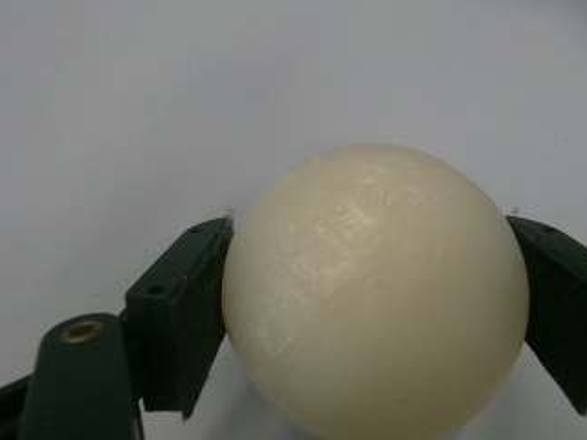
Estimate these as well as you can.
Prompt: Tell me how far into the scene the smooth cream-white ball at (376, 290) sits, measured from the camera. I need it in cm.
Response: 7 cm

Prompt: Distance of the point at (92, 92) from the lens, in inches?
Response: 7 in

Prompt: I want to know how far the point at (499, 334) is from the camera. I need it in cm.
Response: 7 cm

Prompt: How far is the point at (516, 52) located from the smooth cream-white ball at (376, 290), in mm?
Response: 145 mm

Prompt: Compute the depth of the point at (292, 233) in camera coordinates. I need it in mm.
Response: 78 mm

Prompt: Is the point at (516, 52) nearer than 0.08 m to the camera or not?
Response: no

